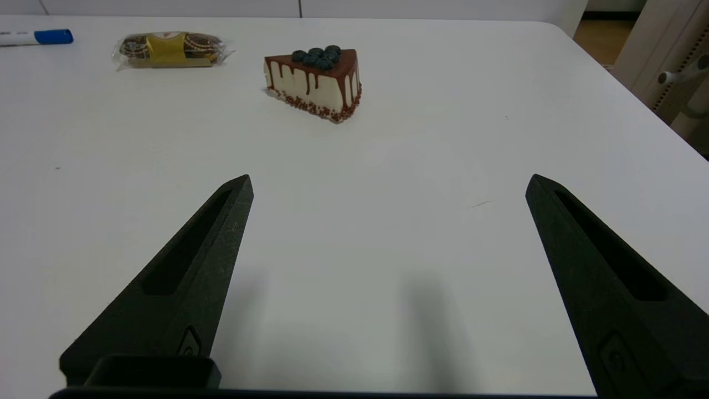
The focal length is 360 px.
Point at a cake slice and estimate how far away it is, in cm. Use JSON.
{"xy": [313, 76], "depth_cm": 32.1}
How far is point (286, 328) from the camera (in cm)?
19.2
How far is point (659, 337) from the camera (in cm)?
6.8
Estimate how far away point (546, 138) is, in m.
0.325
